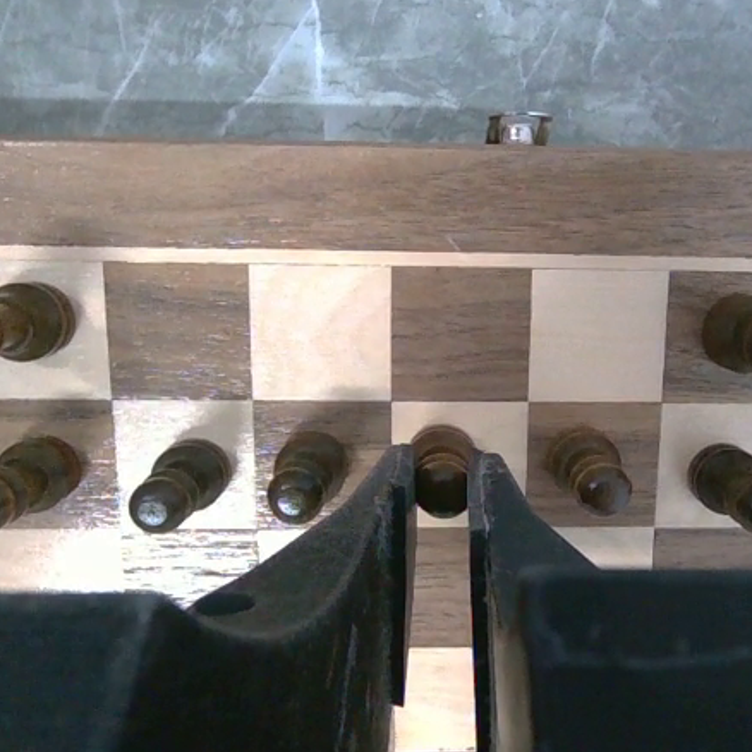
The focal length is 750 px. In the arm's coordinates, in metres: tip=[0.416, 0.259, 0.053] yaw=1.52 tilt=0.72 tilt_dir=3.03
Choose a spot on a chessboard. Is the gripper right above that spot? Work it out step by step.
Chessboard: at (364, 294)
Going straight down, the gripper lands at: (447, 454)
Gap right in the image: about -0.018 m
Gap up in the image: about 0.034 m
Image right, in the arm's axes = (cos(yaw), sin(yaw)) = (cos(1.52), sin(1.52)) = (0.051, 0.999)
Image up, in the arm's axes = (-sin(yaw), cos(yaw)) = (-0.999, 0.051)
Move = gap right * image right + gap up * image up = -0.018 * (0.051, 0.999) + 0.034 * (-0.999, 0.051) = (-0.035, -0.016) m
New position = tip + move = (0.416, 0.259) + (-0.035, -0.016) = (0.381, 0.243) m
Length of the move = sqrt((-0.035)^2 + (-0.016)^2) = 0.038 m
Lined up (within 0.02 m)? 0.038 >= 0.02, so no
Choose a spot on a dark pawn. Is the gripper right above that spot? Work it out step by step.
Dark pawn: at (36, 471)
Going straight down, the gripper lands at: (447, 454)
Gap right in the image: about -0.085 m
Gap up in the image: about 0.000 m
Image right, in the arm's axes = (cos(yaw), sin(yaw)) = (cos(1.52), sin(1.52)) = (0.051, 0.999)
Image up, in the arm's axes = (-sin(yaw), cos(yaw)) = (-0.999, 0.051)
Move = gap right * image right + gap up * image up = -0.085 * (0.051, 0.999) + 0.000 * (-0.999, 0.051) = (-0.004, -0.085) m
New position = tip + move = (0.416, 0.259) + (-0.004, -0.085) = (0.412, 0.174) m
Length of the move = sqrt((-0.004)^2 + (-0.085)^2) = 0.085 m
Lined up (within 0.02 m)? 0.085 >= 0.02, so no
